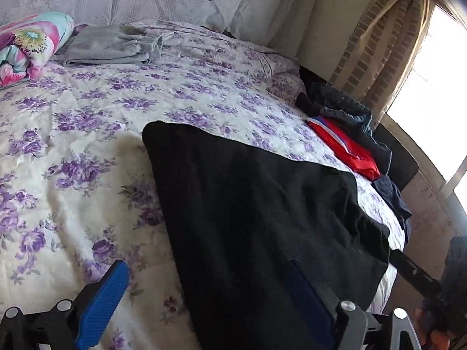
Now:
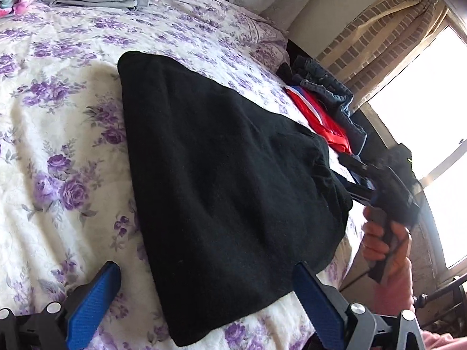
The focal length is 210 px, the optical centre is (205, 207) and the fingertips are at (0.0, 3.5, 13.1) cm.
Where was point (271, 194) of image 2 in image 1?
[303, 259]
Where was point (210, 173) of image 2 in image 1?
[244, 250]
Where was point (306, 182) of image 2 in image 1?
[338, 231]
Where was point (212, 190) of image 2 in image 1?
[248, 267]
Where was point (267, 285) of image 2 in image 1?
[306, 341]
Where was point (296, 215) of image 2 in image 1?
[330, 272]
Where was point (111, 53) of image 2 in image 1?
[133, 120]
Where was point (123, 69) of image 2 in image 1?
[149, 143]
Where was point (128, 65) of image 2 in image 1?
[154, 139]
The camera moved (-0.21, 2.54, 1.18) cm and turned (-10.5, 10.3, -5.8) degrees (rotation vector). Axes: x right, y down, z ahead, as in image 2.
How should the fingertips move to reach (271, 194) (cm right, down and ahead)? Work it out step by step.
In image 1: (303, 259)
Lens distortion: too large to triangulate
Depth: about 15.9 cm
Right of the camera: about 5.2 cm
Down from the camera: about -1.0 cm
From the fingertips = (right, down, depth) - fingertips = (5.2, -1.0, 15.9) - (0.0, 3.5, 13.1) = (5.2, -4.5, 2.8) cm
Is that point where the fingertips would close? no
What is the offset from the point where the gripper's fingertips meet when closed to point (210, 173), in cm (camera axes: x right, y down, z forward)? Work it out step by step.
In image 1: (244, 250)
Lens distortion: small
Without the rotation = (244, 250) rotated by (10.5, -10.3, 5.8) degrees = (203, 212)
Disparity in y = 212 - 173 = 39 px
Pixels from centre = 212 - 207 = 5 px
Depth = (focal length * move down - pixels from centre * move ahead) / disparity = (210 * 2.54 - 5 * 1.18) / 39 = (533.4 - 5.9) / 39 = 527.5 / 39 = 13.5 cm
Right of the camera = (x - centre x) * depth / focal length = (210 - 205) * 13.5 / 210 = 0.3 cm
Down from the camera = (y - centre y) * depth / focal length = (173 - 207) * 13.5 / 210 = -2.2 cm
From the fingertips = (right, down, depth) - fingertips = (0.3, -2.2, 13.5) - (0.0, 3.5, 13.1) = (0.3, -5.7, 0.4) cm
Is that point where the fingertips would close? no
